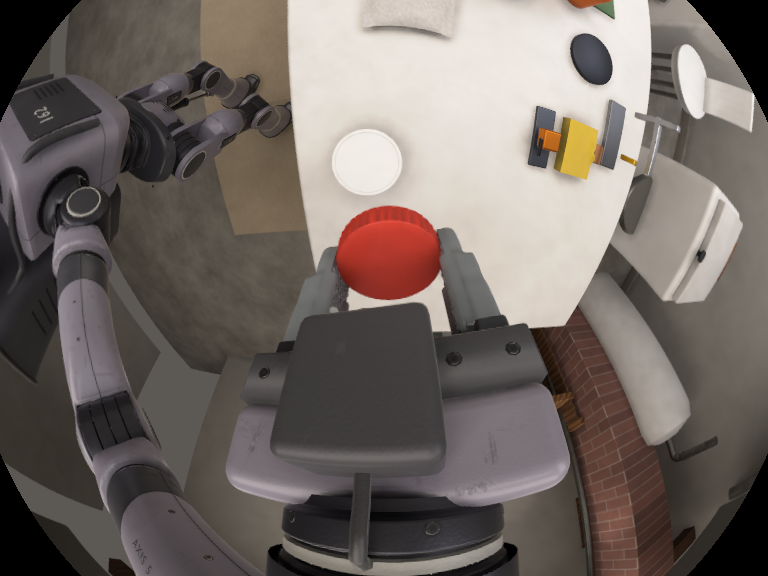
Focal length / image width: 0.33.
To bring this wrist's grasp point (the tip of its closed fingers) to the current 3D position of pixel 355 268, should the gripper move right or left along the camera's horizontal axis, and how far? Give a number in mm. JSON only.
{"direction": "left", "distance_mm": 20}

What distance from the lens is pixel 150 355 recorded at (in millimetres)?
2470

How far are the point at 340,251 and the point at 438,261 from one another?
2.15 inches

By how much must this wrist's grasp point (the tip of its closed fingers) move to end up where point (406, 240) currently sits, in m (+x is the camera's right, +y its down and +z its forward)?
(0.007, -0.004, -0.029)

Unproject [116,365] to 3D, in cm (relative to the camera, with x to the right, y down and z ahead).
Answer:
(-27.1, 7.9, 14.2)

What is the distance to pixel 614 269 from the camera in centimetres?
161.5

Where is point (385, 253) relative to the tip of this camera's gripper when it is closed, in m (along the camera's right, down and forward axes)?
(-0.003, 0.002, -0.022)

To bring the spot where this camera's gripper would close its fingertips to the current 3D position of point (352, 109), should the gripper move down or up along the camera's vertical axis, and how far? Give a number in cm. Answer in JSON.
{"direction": "up", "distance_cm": 32.4}

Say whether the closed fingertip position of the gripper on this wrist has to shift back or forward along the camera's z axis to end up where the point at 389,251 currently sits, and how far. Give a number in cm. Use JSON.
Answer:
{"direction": "back", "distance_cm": 2.3}

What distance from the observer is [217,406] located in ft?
6.542

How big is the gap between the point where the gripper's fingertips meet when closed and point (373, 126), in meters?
0.399

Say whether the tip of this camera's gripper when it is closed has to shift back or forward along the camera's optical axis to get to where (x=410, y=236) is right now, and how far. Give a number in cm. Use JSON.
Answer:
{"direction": "back", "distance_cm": 3.0}

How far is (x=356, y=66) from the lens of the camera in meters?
0.340

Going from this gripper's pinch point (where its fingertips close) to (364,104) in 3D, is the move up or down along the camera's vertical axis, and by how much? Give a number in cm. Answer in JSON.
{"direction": "up", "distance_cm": 33.1}

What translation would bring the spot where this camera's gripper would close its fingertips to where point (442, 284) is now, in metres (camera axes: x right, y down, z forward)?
(0.157, 0.011, 0.525)

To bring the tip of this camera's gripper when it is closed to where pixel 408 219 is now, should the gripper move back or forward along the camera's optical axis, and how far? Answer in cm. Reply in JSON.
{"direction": "back", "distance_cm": 3.5}

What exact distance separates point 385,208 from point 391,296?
2.24 inches

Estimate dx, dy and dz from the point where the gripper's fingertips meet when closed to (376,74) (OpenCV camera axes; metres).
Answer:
(-0.018, -0.378, 0.195)

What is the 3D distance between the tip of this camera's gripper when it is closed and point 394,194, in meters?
0.406

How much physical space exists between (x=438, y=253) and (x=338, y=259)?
0.055 m
